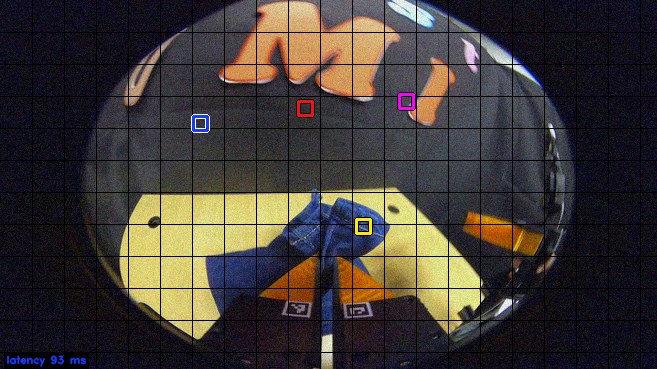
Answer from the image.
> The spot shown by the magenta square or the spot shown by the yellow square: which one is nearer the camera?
the spot shown by the yellow square
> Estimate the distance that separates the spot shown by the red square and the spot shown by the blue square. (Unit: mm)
about 264 mm
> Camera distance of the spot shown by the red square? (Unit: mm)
about 333 mm
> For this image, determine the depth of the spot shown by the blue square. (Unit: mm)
about 275 mm
